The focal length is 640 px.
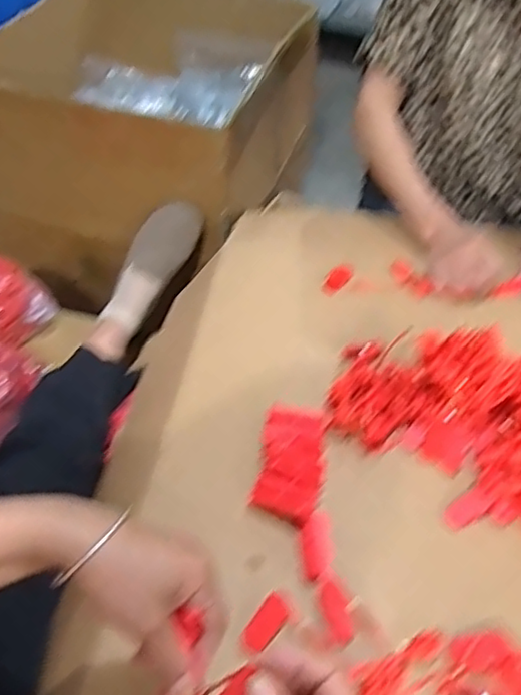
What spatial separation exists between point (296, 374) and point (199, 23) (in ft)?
3.64

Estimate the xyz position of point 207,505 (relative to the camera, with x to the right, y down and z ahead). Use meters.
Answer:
(-0.052, 0.152, 0.654)

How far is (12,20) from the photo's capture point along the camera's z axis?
3.674 ft

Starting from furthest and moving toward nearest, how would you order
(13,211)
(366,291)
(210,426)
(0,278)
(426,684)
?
1. (13,211)
2. (0,278)
3. (366,291)
4. (210,426)
5. (426,684)

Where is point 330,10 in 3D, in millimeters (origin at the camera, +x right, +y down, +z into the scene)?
(240, -1149, 2065)

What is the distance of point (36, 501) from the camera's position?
41.1cm

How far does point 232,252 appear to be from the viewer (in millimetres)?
884

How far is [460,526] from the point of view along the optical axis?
0.64 meters

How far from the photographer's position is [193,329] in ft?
2.63

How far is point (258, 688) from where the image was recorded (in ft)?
1.33

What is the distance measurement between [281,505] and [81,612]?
202 mm

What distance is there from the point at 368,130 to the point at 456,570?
0.56m

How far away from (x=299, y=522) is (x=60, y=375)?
38.6 cm

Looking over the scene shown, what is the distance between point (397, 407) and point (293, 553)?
0.18 m

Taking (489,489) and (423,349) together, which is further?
(423,349)

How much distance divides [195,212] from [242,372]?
0.36 metres

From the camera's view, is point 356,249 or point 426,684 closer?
point 426,684

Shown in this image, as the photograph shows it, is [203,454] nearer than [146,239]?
Yes

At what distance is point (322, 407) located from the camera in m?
0.71

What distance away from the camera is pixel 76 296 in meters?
1.25

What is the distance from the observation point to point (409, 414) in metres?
0.69

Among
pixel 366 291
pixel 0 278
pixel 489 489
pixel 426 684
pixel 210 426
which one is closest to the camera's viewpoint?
pixel 426 684

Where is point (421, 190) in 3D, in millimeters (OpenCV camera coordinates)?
(220, -215, 862)
